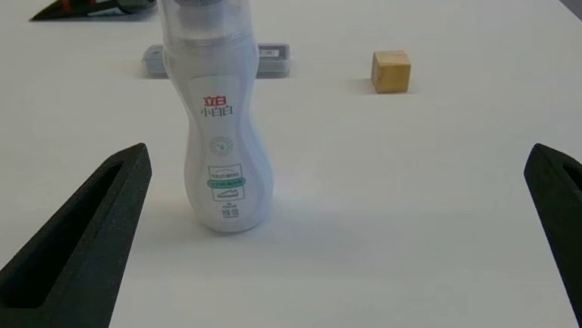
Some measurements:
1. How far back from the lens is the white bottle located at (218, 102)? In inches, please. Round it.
Approximately 11 inches.
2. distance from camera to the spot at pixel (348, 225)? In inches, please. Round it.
Approximately 14 inches.
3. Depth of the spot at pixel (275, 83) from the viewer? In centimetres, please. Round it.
Approximately 49 centimetres.
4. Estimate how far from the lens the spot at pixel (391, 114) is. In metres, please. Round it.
Approximately 0.45 metres.
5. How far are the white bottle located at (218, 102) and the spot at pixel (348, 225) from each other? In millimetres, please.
Approximately 134 millimetres.
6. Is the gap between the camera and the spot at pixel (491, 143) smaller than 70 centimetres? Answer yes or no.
Yes.
